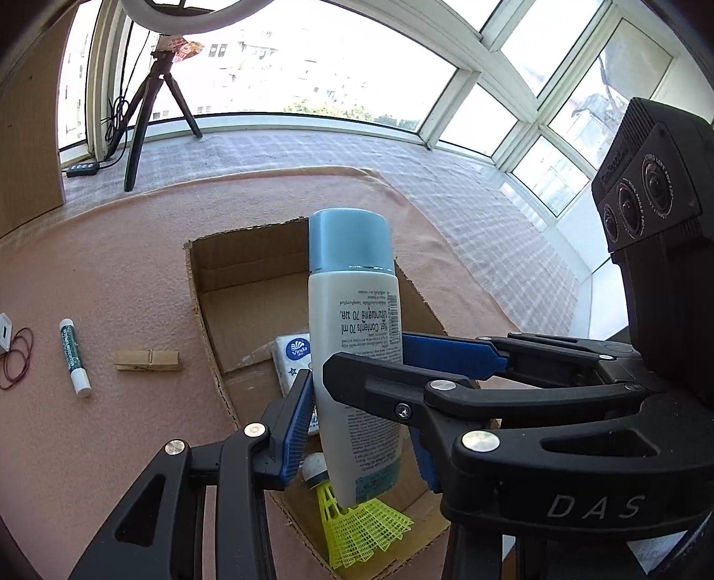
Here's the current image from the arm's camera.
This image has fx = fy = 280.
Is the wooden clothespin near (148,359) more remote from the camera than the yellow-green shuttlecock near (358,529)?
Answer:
Yes
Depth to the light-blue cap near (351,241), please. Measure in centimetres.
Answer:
11.7
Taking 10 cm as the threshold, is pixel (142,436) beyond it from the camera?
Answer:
Yes
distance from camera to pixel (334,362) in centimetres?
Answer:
9.7
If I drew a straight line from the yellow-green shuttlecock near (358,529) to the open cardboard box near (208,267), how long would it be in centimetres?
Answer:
21.9
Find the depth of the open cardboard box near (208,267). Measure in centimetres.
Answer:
20.6
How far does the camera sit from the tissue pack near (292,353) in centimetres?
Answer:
19.2
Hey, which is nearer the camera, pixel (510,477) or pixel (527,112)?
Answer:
pixel (510,477)
